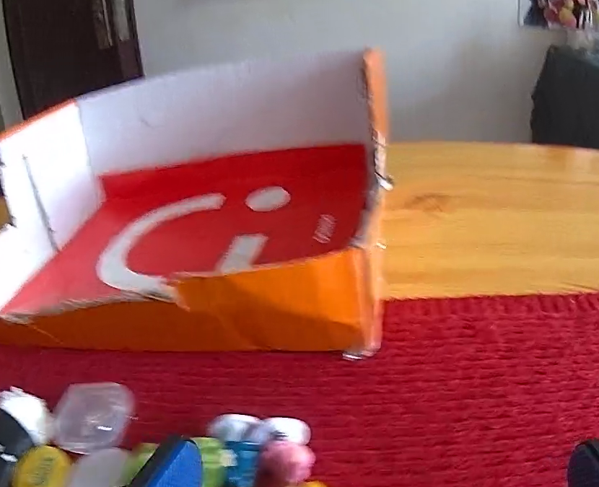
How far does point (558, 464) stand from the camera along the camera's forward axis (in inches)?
4.96

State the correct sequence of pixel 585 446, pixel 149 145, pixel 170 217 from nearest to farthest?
pixel 585 446, pixel 170 217, pixel 149 145

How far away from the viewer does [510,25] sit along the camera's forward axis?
1110 mm

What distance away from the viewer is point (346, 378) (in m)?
0.184

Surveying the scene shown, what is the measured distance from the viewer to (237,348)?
0.207 metres

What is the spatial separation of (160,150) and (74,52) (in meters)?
1.089

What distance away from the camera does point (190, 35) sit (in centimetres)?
133.5

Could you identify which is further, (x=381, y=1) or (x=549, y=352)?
(x=381, y=1)

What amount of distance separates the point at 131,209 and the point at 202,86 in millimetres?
123

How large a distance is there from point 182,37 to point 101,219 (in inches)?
46.66

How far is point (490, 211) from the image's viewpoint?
12.09 inches

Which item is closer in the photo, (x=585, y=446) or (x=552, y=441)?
(x=585, y=446)

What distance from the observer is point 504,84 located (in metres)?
1.209

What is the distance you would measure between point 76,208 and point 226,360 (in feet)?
0.855

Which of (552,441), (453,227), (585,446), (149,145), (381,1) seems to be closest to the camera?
(585,446)

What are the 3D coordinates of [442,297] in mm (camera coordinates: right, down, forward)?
(76, 28, 227)

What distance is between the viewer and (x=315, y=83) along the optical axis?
0.336m

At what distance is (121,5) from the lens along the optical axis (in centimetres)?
101.2

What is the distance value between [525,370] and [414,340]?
53 mm

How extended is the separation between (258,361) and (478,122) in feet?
4.302

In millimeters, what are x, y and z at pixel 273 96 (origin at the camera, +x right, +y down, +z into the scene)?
(-24, -119, 349)

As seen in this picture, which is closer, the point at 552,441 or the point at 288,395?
the point at 552,441

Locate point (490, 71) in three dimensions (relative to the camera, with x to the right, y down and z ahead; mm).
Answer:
(549, -548, 1202)
